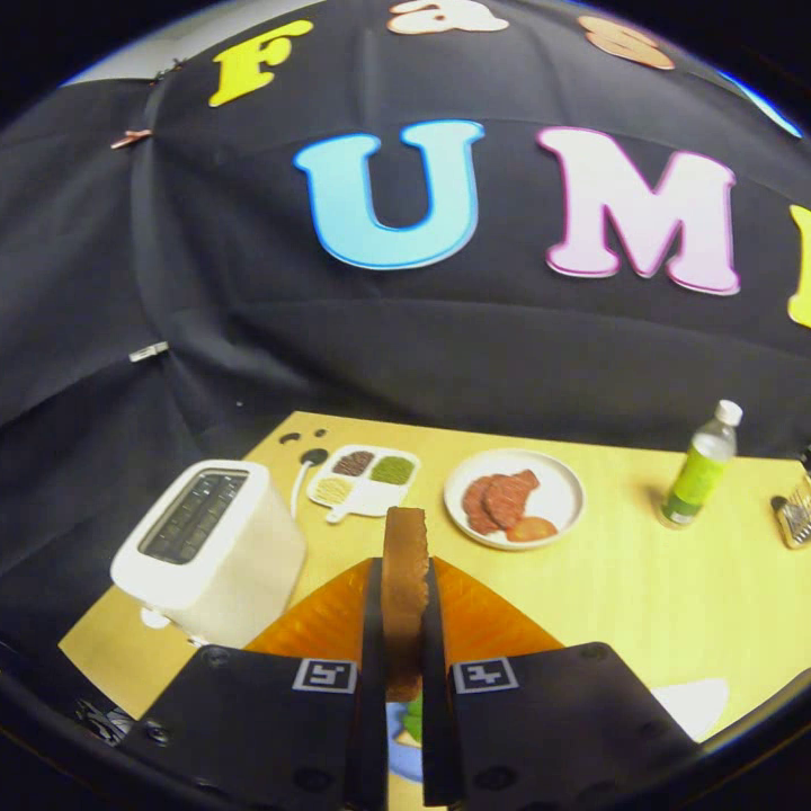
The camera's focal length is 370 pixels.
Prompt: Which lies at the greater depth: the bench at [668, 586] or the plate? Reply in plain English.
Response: Comparing the plate and the bench, the more distant object is the plate.

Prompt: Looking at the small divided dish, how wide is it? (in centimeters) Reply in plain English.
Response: The width across the small divided dish works out to 17.5 centimetres.

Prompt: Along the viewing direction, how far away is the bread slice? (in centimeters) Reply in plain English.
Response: The camera sees the bread slice at a depth of 10.7 centimetres.

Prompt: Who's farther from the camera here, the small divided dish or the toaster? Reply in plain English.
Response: Depth comparison of the small divided dish and the toaster: the farther is the small divided dish.

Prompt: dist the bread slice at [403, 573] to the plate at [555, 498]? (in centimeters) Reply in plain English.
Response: A straight line from the bread slice to the plate would be 47.1 centimetres long.

